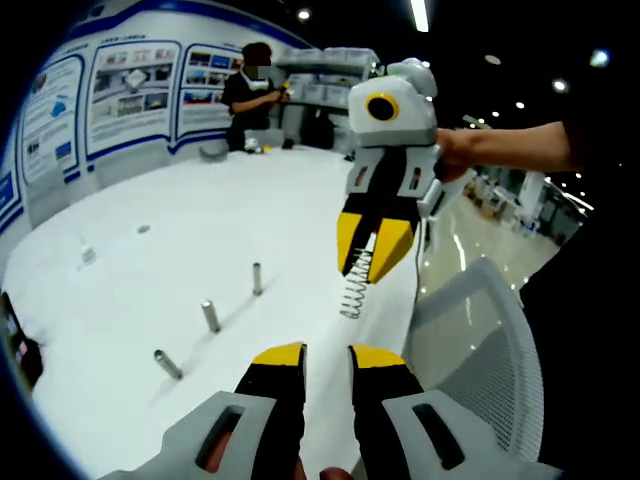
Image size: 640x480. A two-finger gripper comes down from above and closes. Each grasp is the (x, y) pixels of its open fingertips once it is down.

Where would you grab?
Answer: [[190, 325], [232, 310]]

